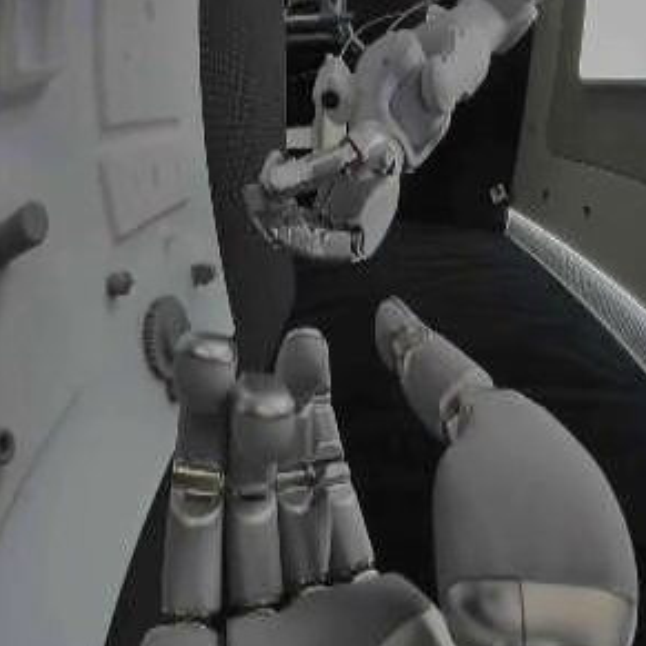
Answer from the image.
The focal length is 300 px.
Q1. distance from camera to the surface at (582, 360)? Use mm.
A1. Approximately 1075 mm

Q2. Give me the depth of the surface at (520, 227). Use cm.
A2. Approximately 237.5 cm

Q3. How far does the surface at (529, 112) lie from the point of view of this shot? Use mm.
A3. Approximately 2134 mm

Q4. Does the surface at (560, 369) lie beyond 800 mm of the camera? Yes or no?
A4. Yes

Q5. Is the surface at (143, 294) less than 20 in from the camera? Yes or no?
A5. Yes

